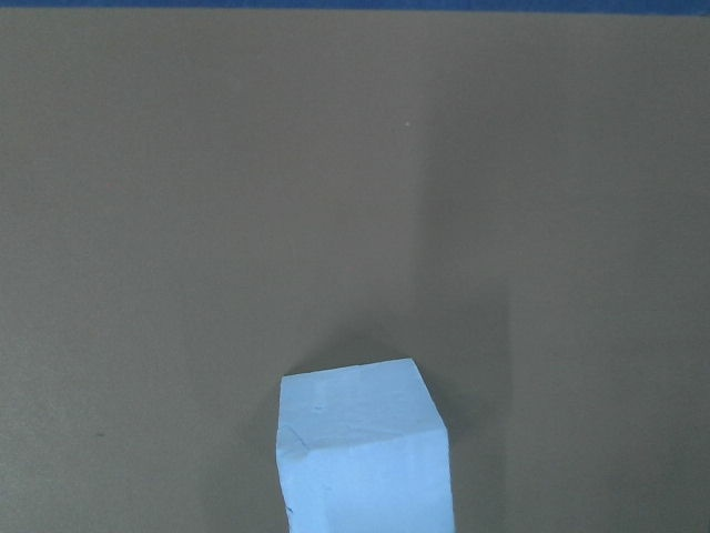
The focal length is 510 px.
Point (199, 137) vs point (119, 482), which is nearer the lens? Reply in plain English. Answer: Between point (119, 482) and point (199, 137), the nearer to the camera turns out to be point (199, 137).
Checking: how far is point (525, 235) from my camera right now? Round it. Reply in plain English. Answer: In camera coordinates, point (525, 235) has a depth of 0.22m.
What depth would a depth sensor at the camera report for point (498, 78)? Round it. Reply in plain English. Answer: From the viewpoint of this photo, point (498, 78) is 0.21m away.
